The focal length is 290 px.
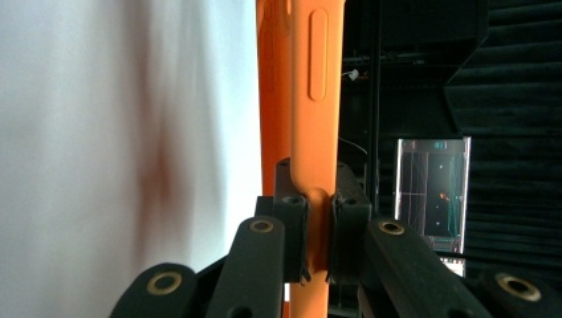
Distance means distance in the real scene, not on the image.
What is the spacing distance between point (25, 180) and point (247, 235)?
7.0cm

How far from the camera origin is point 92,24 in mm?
100

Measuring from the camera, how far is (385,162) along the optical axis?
149.2 cm

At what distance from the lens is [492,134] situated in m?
1.612

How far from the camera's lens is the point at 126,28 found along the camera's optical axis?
0.373ft

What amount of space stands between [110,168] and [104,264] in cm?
3.6

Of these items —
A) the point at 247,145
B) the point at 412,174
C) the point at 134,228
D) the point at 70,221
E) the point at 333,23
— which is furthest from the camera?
the point at 412,174

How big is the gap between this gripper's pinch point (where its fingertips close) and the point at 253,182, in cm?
12.3

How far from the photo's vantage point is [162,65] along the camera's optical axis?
133mm

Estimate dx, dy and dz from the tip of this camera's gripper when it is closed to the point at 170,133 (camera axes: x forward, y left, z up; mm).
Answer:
(27, 63, 19)

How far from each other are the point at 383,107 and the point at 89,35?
1573 millimetres

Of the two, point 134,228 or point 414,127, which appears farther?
point 414,127

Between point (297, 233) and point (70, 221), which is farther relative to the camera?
point (70, 221)

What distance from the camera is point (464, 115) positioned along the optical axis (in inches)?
64.02

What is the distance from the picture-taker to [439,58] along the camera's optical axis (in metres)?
1.393

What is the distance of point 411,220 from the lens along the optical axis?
1.394 meters

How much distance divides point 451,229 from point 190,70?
4.973ft

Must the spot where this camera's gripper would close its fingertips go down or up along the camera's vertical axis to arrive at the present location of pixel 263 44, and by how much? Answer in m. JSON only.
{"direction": "up", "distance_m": 0.049}

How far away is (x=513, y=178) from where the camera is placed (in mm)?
1617

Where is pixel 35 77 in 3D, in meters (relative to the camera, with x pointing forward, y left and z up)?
(0.085, 0.073, 0.024)

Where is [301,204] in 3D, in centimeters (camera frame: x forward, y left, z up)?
(7.3, -0.5, -1.2)

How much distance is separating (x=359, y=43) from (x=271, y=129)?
51.33 inches

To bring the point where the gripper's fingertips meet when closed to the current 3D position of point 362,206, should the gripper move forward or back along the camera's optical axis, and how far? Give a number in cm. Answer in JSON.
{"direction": "back", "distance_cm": 3.9}

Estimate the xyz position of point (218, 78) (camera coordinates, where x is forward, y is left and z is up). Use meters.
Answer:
(0.178, 0.039, 0.049)

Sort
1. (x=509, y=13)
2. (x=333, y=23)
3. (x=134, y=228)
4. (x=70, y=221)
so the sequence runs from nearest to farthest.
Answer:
(x=333, y=23) < (x=70, y=221) < (x=134, y=228) < (x=509, y=13)

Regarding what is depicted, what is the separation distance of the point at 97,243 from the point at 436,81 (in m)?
1.746

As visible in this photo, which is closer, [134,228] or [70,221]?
[70,221]
